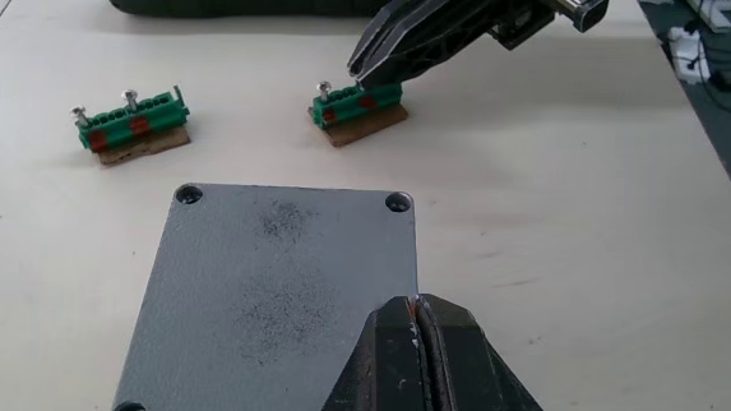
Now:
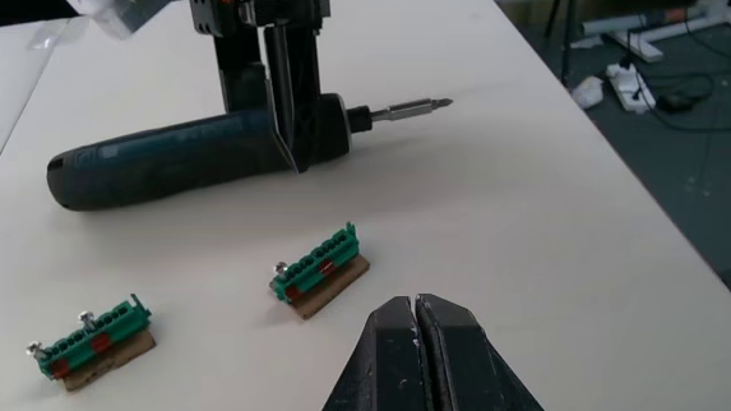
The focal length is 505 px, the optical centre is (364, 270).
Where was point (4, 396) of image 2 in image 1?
[40, 159]
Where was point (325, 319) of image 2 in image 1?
[358, 154]
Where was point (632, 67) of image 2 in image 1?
[696, 33]
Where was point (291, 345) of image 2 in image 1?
[320, 168]
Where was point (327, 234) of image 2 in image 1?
hidden
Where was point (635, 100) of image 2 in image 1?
[690, 69]
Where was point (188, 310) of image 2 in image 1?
[225, 120]
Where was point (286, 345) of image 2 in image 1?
[315, 167]
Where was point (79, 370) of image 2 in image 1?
[115, 148]
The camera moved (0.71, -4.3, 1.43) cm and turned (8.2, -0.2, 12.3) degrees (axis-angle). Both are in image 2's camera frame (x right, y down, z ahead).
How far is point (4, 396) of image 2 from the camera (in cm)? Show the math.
Same point in image 1: (40, 159)
Lens distortion: small
Corrected for the turn = (40, 159) rotated by (-8.2, 0.2, -12.3) degrees = (38, 302)
Disparity in y = 302 - 396 = -94 px
Pixels from centre = 302 - 270 = 32 px
Depth = (focal length * move down - pixels from centre * move ahead) / disparity = (505 * (-4.3) - 32 * 1.43) / (-94) = (-2171.5 - 45.76) / (-94) = -2217.26 / (-94) = 23.6 cm
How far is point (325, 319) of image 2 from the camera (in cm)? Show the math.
Same point in image 1: (358, 154)
Lens distortion: small
Corrected for the turn = (358, 154) rotated by (-8.2, 0.2, -12.3) degrees = (343, 231)
Disparity in y = 231 - 319 = -88 px
Pixels from centre = 231 - 270 = -39 px
Depth = (focal length * move down - pixels from centre * move ahead) / disparity = (505 * (-4.3) - (-39) * 1.43) / (-88) = (-2171.5 - (-55.77)) / (-88) = -2115.73 / (-88) = 24.0 cm
